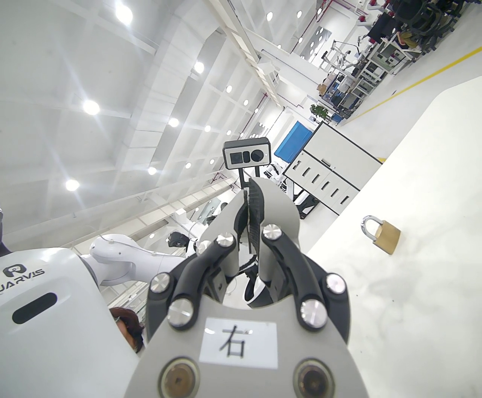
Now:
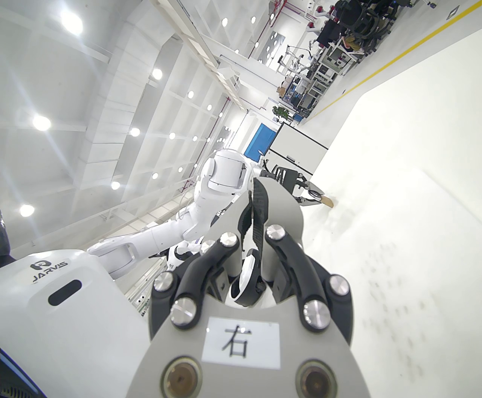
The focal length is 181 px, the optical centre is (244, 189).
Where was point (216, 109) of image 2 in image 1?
[252, 105]
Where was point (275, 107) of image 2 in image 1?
[313, 106]
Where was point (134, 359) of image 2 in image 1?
out of view
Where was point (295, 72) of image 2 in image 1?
[339, 69]
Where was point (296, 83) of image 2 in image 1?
[340, 80]
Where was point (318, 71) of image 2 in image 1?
[365, 69]
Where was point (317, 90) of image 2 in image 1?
[362, 90]
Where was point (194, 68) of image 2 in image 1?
[235, 63]
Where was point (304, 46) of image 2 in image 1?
[352, 42]
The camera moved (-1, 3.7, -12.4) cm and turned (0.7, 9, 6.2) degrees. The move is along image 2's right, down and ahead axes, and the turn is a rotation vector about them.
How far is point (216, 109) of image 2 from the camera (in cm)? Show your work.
In image 1: (252, 105)
Lens distortion: small
Without the rotation = (252, 105) rotated by (-0.7, -9, -6.2) degrees = (214, 108)
Shift in x = 214 - 216 = -2 px, too small to triangulate
Depth ≈ 728.3 cm
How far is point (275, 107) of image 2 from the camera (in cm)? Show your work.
In image 1: (313, 106)
Lens distortion: small
Without the rotation = (313, 106) rotated by (-0.7, -9, -6.2) degrees = (273, 107)
Shift in x = 273 - 275 = -2 px, too small to triangulate
Depth ≈ 686.0 cm
